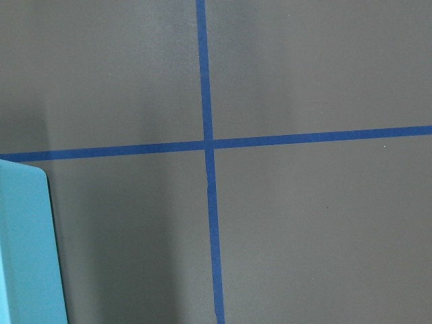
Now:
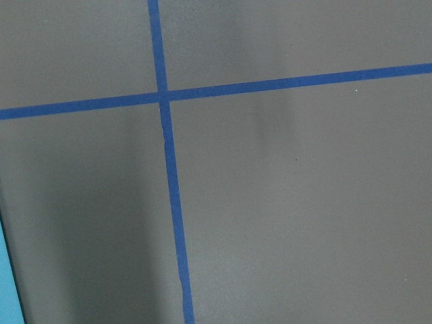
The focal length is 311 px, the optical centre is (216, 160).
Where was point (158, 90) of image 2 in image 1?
[205, 139]
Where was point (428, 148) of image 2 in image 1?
out of view
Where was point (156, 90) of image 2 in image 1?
[202, 139]
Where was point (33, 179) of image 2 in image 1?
[88, 213]
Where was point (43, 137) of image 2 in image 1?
[100, 176]
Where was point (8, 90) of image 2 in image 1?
[73, 133]
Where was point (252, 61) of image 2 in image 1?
[290, 116]
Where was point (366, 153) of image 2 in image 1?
[391, 204]
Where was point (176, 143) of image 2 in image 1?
[218, 186]
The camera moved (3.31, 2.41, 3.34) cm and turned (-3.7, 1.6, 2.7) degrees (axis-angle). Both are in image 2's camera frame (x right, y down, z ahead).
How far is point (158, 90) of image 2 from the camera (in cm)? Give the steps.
Same point in image 1: (205, 139)
Lens distortion: small
Corrected for the turn = (205, 139) rotated by (3.7, -1.6, -2.7) degrees = (195, 119)
Disparity in x = 195 - 158 = 37 px
Pixels from centre = 195 - 216 = -21 px
Depth = (focal length × move right - pixels from centre × move ahead) / disparity = (311 × 3.31 - (-21) × 3.34) / 37 = (1029.41 - (-70.14)) / 37 = 1099.55 / 37 = 29.7 cm
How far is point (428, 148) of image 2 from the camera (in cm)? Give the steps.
Same point in image 1: out of view, so can't triangulate
Depth by eye ≈ 32.2 cm
